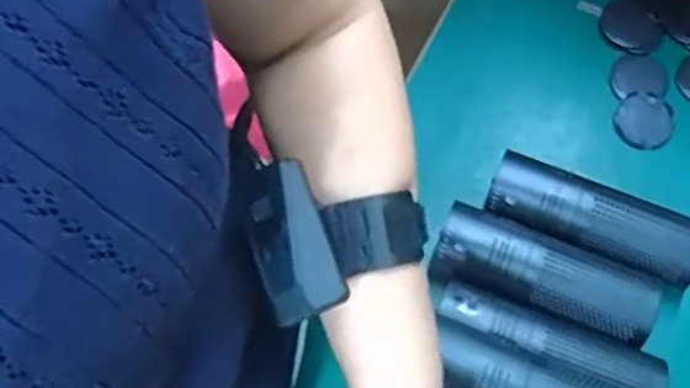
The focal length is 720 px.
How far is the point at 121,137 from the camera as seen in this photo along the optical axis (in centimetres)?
19.8

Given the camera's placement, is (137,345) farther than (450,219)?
No

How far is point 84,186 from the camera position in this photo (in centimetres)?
19.2

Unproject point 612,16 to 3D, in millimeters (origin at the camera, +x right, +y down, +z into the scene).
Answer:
(249, -163, 631)

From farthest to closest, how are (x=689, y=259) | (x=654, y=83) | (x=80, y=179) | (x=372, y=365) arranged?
(x=654, y=83)
(x=689, y=259)
(x=372, y=365)
(x=80, y=179)

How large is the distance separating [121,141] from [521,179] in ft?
1.285

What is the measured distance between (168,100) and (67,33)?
33 mm

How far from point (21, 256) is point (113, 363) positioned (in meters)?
0.046

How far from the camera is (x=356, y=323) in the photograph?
35.1 cm

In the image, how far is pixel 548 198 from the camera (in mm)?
534

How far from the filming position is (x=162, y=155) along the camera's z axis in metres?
0.208

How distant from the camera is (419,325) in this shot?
35.4 cm

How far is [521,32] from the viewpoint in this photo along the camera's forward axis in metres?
0.636

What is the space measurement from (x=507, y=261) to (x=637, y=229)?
10.1 cm

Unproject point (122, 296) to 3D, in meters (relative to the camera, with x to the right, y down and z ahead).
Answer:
(-0.057, 0.026, 0.207)

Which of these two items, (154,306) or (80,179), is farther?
(154,306)

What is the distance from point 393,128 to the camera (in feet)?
1.181

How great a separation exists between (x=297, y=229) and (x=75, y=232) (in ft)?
0.459

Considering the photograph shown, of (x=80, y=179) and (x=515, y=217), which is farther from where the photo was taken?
(x=515, y=217)

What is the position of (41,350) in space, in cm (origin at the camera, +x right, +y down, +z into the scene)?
(-7.4, 3.8, 19.9)

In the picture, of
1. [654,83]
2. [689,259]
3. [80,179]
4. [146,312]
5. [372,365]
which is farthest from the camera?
[654,83]

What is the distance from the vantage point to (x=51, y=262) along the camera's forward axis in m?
0.192

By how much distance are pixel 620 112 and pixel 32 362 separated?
0.519 meters
